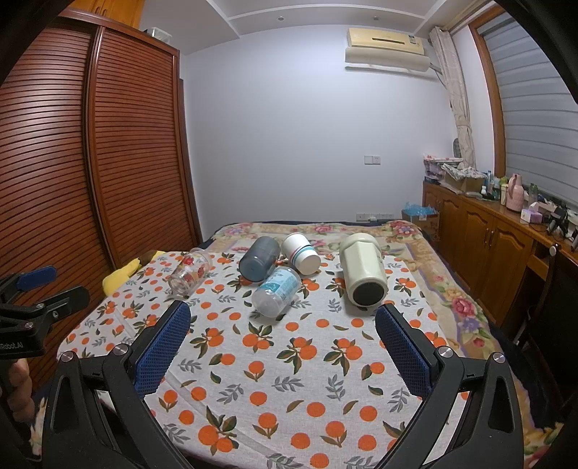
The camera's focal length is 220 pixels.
### The spot at pixel <201, 206> is how far from the camera? Report lengths in cm. No need to be exact. Answer in JSON.
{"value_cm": 252}

### The spot at pixel <186, 60> is how far from the camera? Report lengths in cm. No need to be exact. Answer in JSON.
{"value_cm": 182}

### please estimate depth for the spot at pixel <373, 204>
Report lengths in cm. No need to be exact. Answer in JSON.
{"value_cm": 222}

### Not the pixel distance, the real one: how far is the spot at pixel <373, 204> from the spot at pixel <201, 206>? Report lengths in cm. No need to be exact. Answer in JSON.
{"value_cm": 196}

### How much farther off is the spot at pixel <160, 147> than the spot at pixel <355, 345>? Report lengths in cm. No need to be exact. Answer in JSON.
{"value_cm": 81}

### Which one is closer to the lens, the spot at pixel <191, 174> or the spot at pixel <140, 172>, in this image? Answer in JSON.
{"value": "spot at pixel <140, 172>"}

### Straight-line distance, the spot at pixel <160, 147> to the spot at pixel <186, 60>? Report lengths in cm. No need to be exact. Answer in JSON.
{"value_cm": 180}

